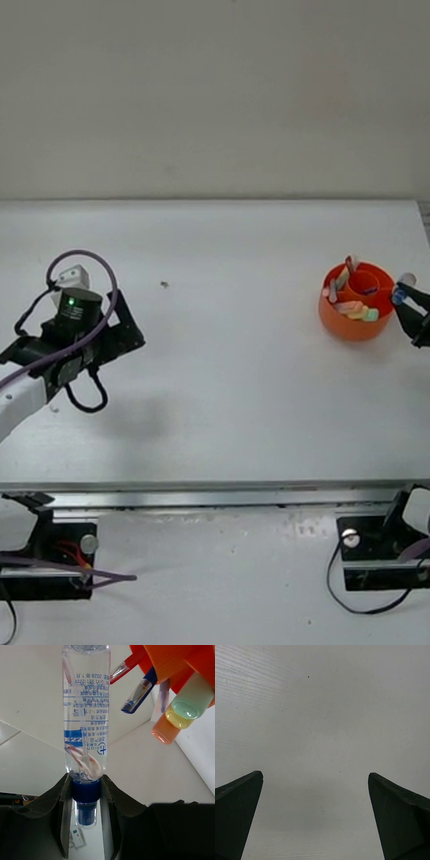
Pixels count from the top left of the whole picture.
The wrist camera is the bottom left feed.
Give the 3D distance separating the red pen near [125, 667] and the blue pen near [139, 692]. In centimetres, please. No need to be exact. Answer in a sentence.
It comes to 6 cm.
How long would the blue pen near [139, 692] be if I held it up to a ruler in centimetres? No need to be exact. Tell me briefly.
Around 4 cm, longest side.
